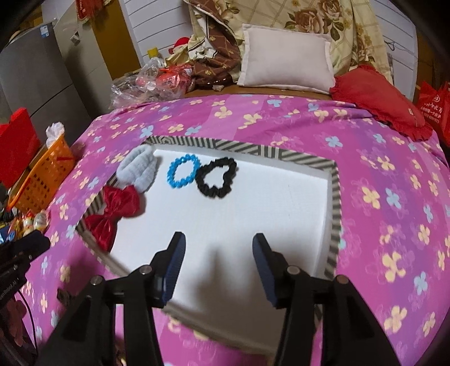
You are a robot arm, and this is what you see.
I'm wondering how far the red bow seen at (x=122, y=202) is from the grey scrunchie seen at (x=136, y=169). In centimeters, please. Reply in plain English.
The segment joining the grey scrunchie seen at (x=136, y=169) and the red bow seen at (x=122, y=202) has a length of 5.5cm.
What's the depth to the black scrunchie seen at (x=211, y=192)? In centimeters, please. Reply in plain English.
Measured from the camera, the black scrunchie seen at (x=211, y=192) is 23.0cm away.
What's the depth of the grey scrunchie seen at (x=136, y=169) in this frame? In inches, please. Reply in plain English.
The range from the camera to the grey scrunchie seen at (x=136, y=169) is 9.7in.
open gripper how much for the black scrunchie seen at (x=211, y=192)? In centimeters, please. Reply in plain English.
The width of the black scrunchie seen at (x=211, y=192) is 5.5cm.
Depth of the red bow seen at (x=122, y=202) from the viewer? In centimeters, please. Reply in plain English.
The red bow seen at (x=122, y=202) lies at roughly 23.0cm from the camera.
